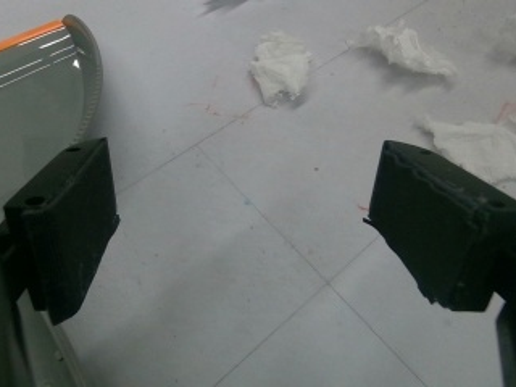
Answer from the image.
[request] Give me the width of the paper scraps, please. Measure in millimeters. Tell me briefly.
[reply] It's about 35 mm across.
[request] Range to the paper scraps (millimeters)? Tell me briefly.
[reply] I'd estimate 202 mm.
